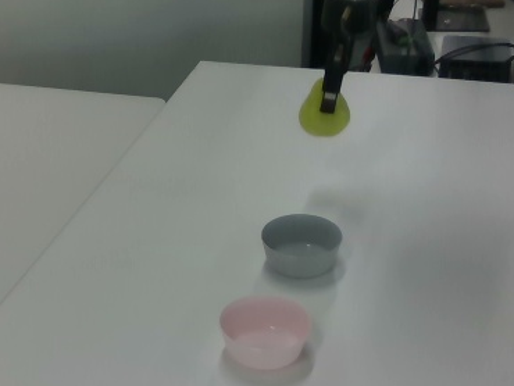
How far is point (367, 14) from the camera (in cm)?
120.4
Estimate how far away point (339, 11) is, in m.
1.20
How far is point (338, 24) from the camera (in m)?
1.21
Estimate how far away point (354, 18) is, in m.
1.20
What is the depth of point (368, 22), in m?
1.22
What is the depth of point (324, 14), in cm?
122.6
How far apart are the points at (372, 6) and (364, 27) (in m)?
0.03
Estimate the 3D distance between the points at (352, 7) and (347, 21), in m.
0.02
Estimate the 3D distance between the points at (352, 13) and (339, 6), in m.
0.02
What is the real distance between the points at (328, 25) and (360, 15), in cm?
4.7
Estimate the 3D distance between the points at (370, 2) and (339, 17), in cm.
5.0
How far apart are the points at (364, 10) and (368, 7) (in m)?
0.007
